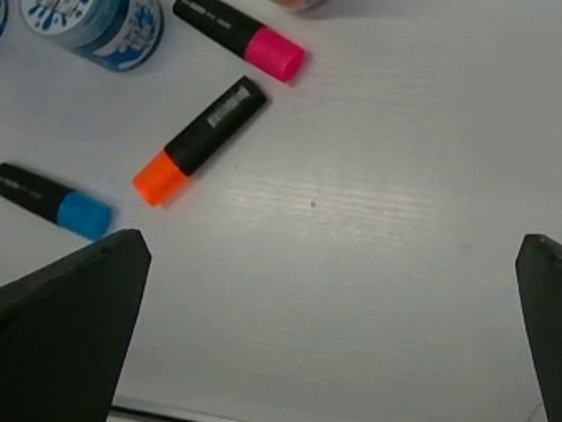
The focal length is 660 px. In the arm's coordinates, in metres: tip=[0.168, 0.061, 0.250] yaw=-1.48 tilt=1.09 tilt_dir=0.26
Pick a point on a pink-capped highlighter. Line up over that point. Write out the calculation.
Pink-capped highlighter: at (230, 27)
Where the gripper would land: (476, 271)
Offset right in the picture ≈ -0.152 m
Offset up in the picture ≈ 0.158 m
Picture right, in the arm's axes = (cos(yaw), sin(yaw)) = (cos(-1.48), sin(-1.48)) = (0.091, -0.996)
Picture up, in the arm's axes = (-sin(yaw), cos(yaw)) = (0.996, 0.091)
Move = offset right × picture right + offset up × picture up = -0.152 × (0.091, -0.996) + 0.158 × (0.996, 0.091) = (0.144, 0.166) m
Goal = tip + move = (0.168, 0.061) + (0.144, 0.166) = (0.312, 0.227) m
Distance to move = √(0.144² + 0.166²) = 0.220 m
Already lined up (within 0.02 m)? 0.220 ≥ 0.02, so no
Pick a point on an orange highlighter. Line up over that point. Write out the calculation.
Orange highlighter: at (236, 105)
Where the gripper would land: (476, 271)
Offset right in the picture ≈ -0.148 m
Offset up in the picture ≈ 0.106 m
Picture right, in the arm's axes = (cos(yaw), sin(yaw)) = (cos(-1.48), sin(-1.48)) = (0.091, -0.996)
Picture up, in the arm's axes = (-sin(yaw), cos(yaw)) = (0.996, 0.091)
Move = offset right × picture right + offset up × picture up = -0.148 × (0.091, -0.996) + 0.106 × (0.996, 0.091) = (0.092, 0.157) m
Goal = tip + move = (0.168, 0.061) + (0.092, 0.157) = (0.260, 0.218) m
Distance to move = √(0.092² + 0.157²) = 0.182 m
Already lined up (within 0.02 m)? 0.182 ≥ 0.02, so no
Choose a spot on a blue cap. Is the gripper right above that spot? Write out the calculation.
Blue cap: at (85, 216)
Where the gripper would land: (476, 271)
Offset right in the picture ≈ -0.259 m
Offset up in the picture ≈ 0.037 m
Picture right, in the arm's axes = (cos(yaw), sin(yaw)) = (cos(-1.48), sin(-1.48)) = (0.091, -0.996)
Picture up, in the arm's axes = (-sin(yaw), cos(yaw)) = (0.996, 0.091)
Move = offset right × picture right + offset up × picture up = -0.259 × (0.091, -0.996) + 0.037 × (0.996, 0.091) = (0.013, 0.261) m
Goal = tip + move = (0.168, 0.061) + (0.013, 0.261) = (0.181, 0.322) m
Distance to move = √(0.013² + 0.261²) = 0.261 m
Lined up (within 0.02 m)? 0.261 ≥ 0.02, so no
